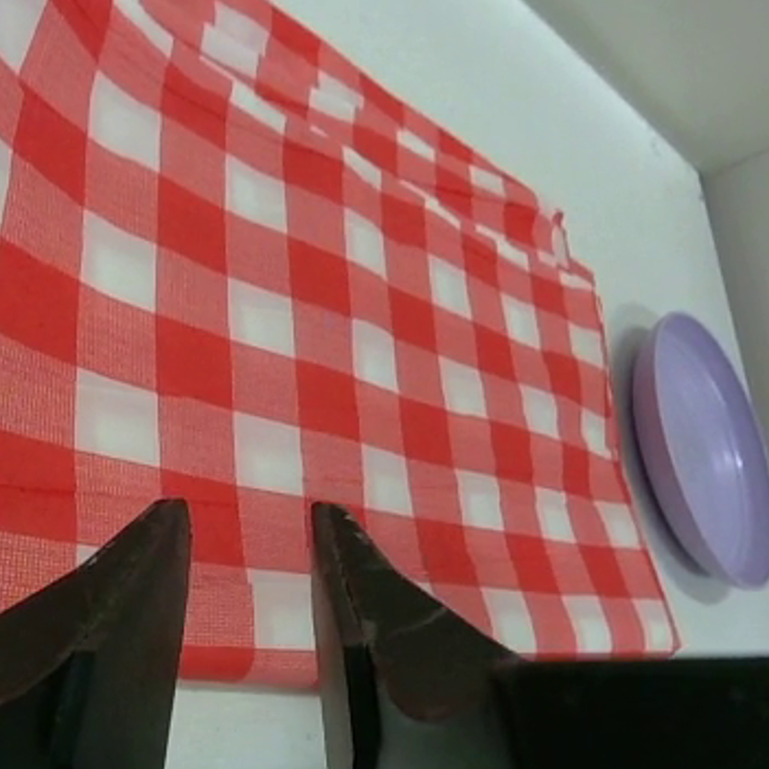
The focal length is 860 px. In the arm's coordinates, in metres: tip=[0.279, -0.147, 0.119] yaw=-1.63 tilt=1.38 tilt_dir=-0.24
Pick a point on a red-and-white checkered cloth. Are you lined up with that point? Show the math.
Red-and-white checkered cloth: pixel (117, 250)
Going straight down, the gripper lands at: (6, 614)
Error right in the image ≈ 0.022 m
Error up in the image ≈ 0.122 m
Image right, in the arm's axes = (cos(yaw), sin(yaw)) = (cos(-1.63), sin(-1.63)) = (-0.059, -0.998)
Image up, in the arm's axes = (-sin(yaw), cos(yaw)) = (0.998, -0.059)
Move = error right * image right + error up * image up = 0.022 * (-0.059, -0.998) + 0.122 * (0.998, -0.059) = (0.120, -0.029) m
New position = tip + move = (0.279, -0.147) + (0.120, -0.029) = (0.399, -0.176) m
Length of the move = sqrt(0.120^2 + (-0.029)^2) = 0.123 m
Lined up (within 0.02 m)? 0.123 >= 0.02, so no
